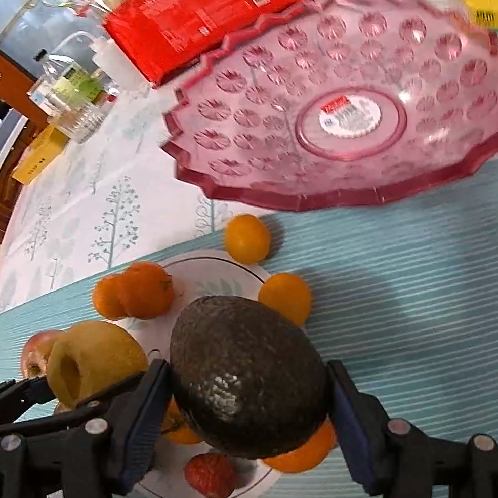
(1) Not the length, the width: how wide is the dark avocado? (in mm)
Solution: about 52 millimeters
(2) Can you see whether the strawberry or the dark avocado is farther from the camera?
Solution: the strawberry
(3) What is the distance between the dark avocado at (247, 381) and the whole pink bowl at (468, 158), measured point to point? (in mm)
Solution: about 132 millimeters
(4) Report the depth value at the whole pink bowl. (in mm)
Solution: about 104 millimeters
